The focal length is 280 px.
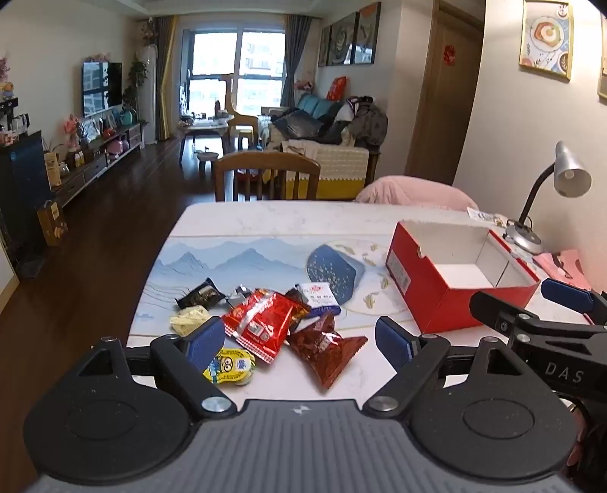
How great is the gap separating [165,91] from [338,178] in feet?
11.906

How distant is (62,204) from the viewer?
178.7cm

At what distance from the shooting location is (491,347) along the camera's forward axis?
0.261ft

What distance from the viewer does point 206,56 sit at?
12.543 feet

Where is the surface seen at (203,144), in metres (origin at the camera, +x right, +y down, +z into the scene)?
(-1.483, -1.663, 3.935)

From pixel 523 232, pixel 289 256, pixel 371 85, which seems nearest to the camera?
pixel 289 256

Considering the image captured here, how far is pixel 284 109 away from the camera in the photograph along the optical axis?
13.837ft

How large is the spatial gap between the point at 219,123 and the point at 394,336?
3853 millimetres

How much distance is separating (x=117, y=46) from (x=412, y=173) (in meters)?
4.251

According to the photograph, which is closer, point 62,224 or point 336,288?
point 336,288

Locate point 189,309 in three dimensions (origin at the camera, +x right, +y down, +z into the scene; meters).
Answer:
(-0.157, 0.079, 0.378)

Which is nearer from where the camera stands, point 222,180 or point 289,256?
point 289,256

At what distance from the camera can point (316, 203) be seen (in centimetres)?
83.4

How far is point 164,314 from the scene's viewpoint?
42.5 centimetres

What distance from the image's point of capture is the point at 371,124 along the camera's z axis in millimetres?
2118

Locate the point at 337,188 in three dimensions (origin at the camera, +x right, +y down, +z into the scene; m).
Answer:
(0.304, -0.531, 2.280)

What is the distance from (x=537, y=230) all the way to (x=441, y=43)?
200.7 centimetres

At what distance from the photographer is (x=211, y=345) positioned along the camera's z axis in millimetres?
117

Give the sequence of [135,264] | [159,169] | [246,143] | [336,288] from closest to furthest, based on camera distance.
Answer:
1. [336,288]
2. [135,264]
3. [159,169]
4. [246,143]

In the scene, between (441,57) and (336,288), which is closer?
(336,288)

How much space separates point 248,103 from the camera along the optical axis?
445.7 cm

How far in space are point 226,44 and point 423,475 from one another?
534.1cm

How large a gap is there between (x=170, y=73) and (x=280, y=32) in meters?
1.973
